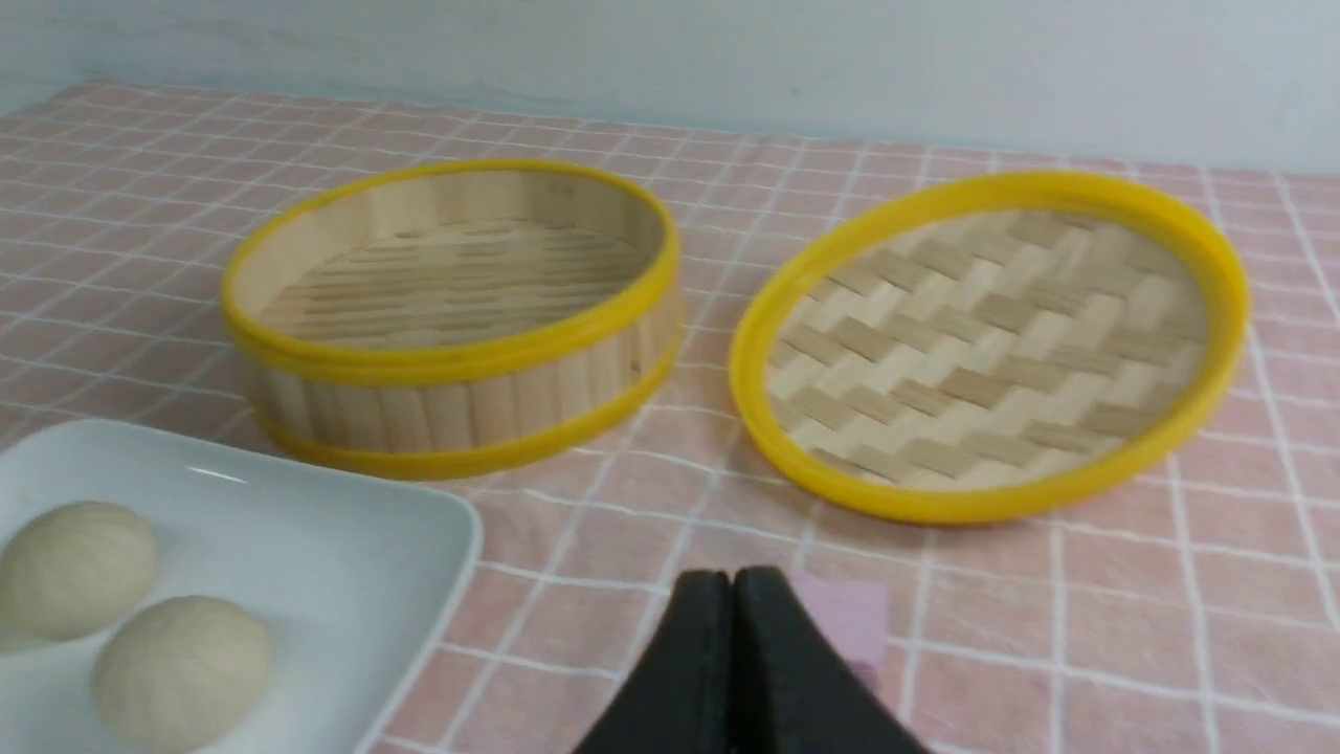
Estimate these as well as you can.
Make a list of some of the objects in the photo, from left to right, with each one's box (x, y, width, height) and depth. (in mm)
1. white tray: [0, 421, 482, 333]; 374 mm
2. beige dough ball: [0, 502, 158, 139]; 336 mm
3. beige dough ball: [91, 596, 180, 158]; 298 mm
4. round bamboo steamer: [222, 160, 461, 319]; 503 mm
5. woven bamboo steamer lid: [731, 173, 518, 352]; 457 mm

